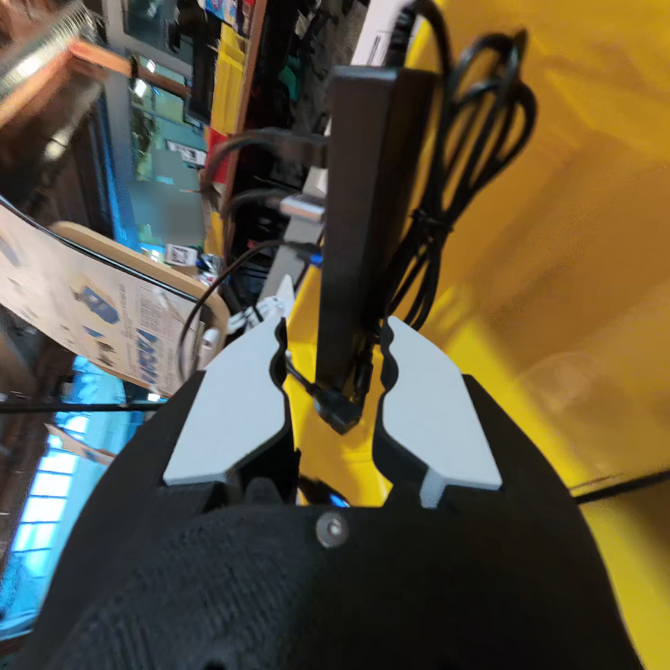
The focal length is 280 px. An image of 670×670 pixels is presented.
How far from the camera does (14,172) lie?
293.9cm

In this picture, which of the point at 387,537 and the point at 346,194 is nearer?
the point at 387,537

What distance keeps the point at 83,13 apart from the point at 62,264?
266.74 inches

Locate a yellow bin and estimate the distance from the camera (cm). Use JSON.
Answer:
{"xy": [543, 253], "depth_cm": 15.6}

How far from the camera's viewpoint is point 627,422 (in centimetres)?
12.1

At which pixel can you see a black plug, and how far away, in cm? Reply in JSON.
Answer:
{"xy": [300, 141], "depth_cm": 11.0}

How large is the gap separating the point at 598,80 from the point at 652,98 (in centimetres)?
2.0

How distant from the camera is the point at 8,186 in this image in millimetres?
2826

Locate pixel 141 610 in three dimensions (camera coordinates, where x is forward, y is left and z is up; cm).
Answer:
(4.1, 2.8, -4.0)

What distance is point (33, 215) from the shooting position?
13.617ft

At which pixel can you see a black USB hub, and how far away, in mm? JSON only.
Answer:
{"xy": [362, 217], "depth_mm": 100}

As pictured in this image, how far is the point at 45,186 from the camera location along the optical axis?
449.4 cm

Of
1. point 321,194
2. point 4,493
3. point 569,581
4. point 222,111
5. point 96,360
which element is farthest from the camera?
point 4,493

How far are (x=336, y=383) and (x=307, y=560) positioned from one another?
0.111m

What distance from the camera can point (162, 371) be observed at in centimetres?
49.1

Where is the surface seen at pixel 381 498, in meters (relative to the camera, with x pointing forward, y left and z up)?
(0.208, -0.035, -0.121)

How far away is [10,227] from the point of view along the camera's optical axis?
354 mm

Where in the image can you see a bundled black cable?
[471,181]

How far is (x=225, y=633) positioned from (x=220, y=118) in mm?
1804

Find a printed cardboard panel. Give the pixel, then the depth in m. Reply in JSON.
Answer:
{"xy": [109, 308], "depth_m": 0.401}

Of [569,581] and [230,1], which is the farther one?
[230,1]

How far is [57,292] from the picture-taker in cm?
41.3
